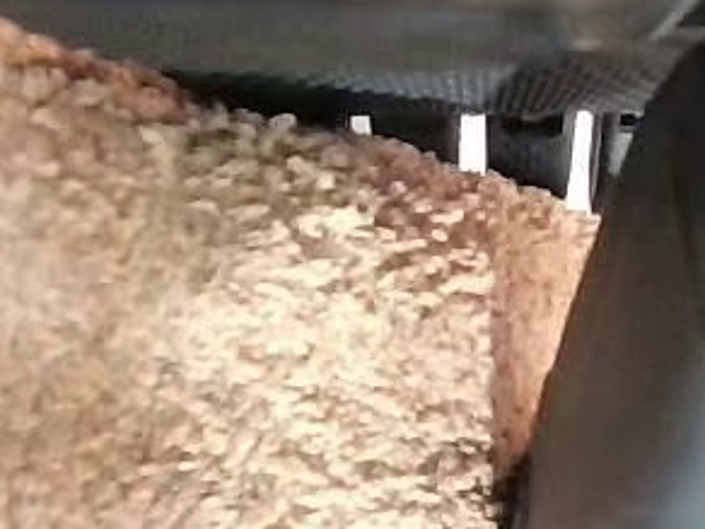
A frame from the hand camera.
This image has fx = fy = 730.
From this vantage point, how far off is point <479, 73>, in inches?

2.7

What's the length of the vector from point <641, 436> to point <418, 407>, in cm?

2.6

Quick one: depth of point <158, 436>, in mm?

89

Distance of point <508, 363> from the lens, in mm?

84

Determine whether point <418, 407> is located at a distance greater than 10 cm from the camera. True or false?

false

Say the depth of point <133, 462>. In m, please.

0.089

